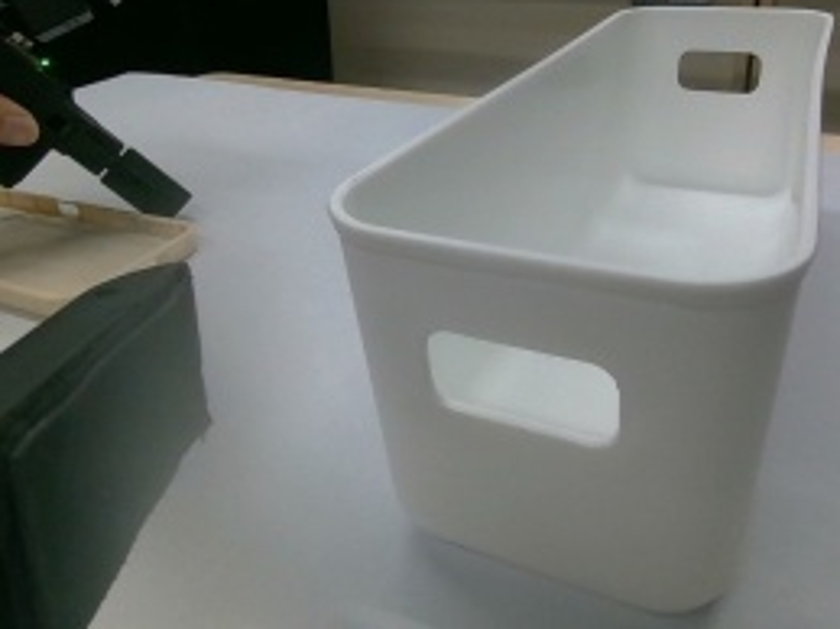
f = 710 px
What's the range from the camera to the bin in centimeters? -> approximately 12.2 centimetres
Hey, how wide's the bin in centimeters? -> approximately 8.6 centimetres
